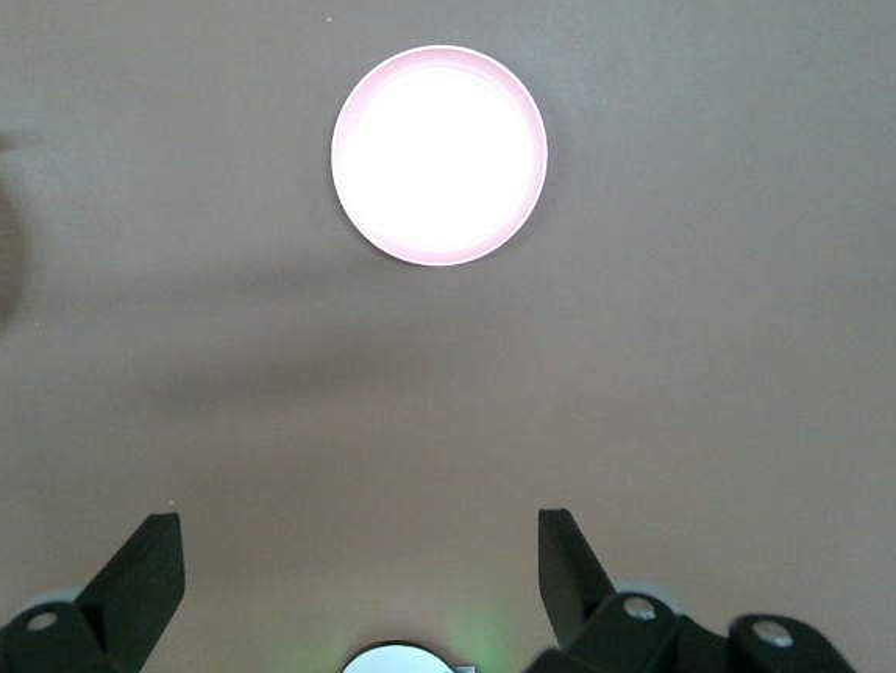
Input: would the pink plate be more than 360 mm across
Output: No
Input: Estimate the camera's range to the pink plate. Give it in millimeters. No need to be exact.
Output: 560 mm
